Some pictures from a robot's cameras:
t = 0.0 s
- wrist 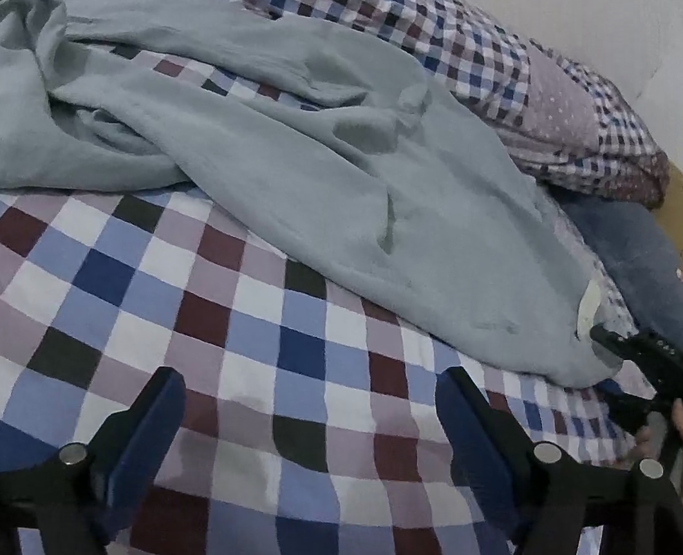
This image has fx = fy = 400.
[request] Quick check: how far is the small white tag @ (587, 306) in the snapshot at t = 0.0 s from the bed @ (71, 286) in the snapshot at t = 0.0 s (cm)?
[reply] Approx. 50.3 cm.
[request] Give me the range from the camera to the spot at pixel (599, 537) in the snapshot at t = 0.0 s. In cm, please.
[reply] Approx. 21.7 cm.
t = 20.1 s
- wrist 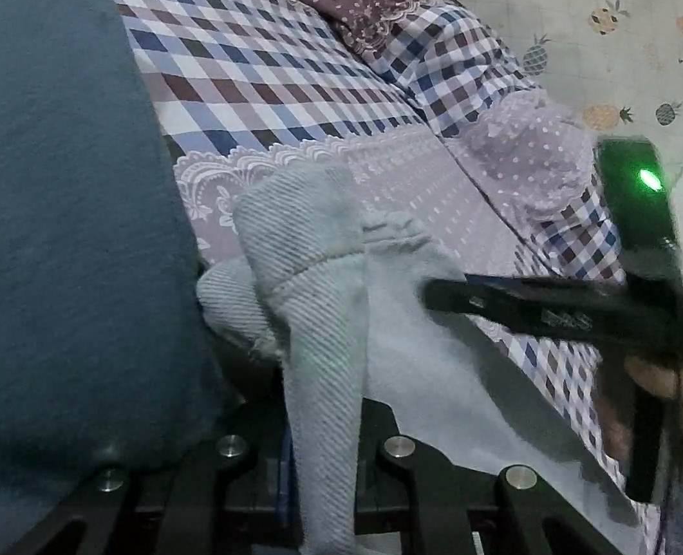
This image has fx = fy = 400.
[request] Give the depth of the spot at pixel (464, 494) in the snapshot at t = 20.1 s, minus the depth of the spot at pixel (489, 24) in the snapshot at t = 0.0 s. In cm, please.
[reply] -63.4 cm.
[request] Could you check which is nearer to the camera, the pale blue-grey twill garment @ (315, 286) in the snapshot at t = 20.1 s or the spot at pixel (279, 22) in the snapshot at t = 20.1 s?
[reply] The pale blue-grey twill garment @ (315, 286) in the snapshot at t = 20.1 s.
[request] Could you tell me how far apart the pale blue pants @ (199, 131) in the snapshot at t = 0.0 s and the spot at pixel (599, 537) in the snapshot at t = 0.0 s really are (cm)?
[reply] Approx. 44.4 cm.
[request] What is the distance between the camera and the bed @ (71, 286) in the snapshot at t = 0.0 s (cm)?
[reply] Approx. 14.4 cm.
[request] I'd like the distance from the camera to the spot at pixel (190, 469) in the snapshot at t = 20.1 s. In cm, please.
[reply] Approx. 6.9 cm.
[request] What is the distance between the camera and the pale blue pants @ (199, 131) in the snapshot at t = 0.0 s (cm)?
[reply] Approx. 25.9 cm.
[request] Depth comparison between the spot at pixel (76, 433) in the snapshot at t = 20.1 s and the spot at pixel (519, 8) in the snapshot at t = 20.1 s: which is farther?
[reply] The spot at pixel (519, 8) in the snapshot at t = 20.1 s.
